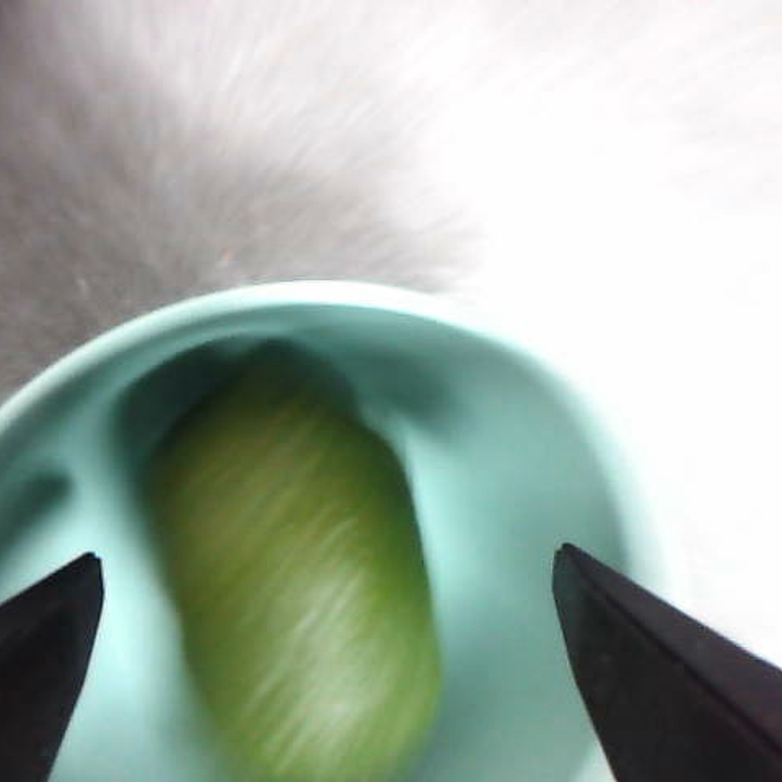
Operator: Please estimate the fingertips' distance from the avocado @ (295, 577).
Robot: I'd put it at 0.7 centimetres.
